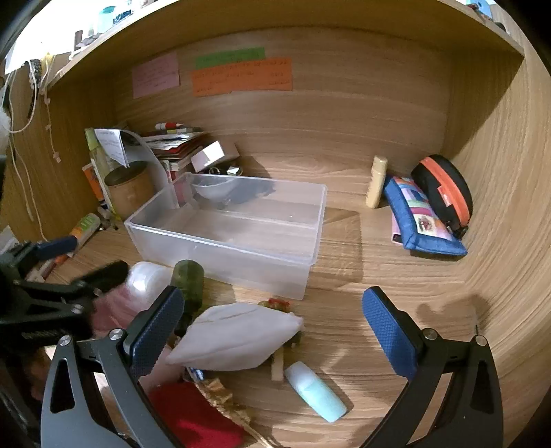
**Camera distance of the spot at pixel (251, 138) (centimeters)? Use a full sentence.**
From where the picture was taken, the spot at pixel (251, 138) is about 39.1 cm away.

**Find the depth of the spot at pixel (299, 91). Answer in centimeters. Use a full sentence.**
The depth of the spot at pixel (299, 91) is 31.6 cm.

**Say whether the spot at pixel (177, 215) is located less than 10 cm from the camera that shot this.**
Nope.

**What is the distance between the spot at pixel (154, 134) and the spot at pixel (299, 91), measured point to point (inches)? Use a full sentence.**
The real-world distance between the spot at pixel (154, 134) and the spot at pixel (299, 91) is approximately 11.7 in.

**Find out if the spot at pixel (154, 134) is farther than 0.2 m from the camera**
Yep.

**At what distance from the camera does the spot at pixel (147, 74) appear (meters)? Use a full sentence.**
The distance from the camera to the spot at pixel (147, 74) is 0.318 m.

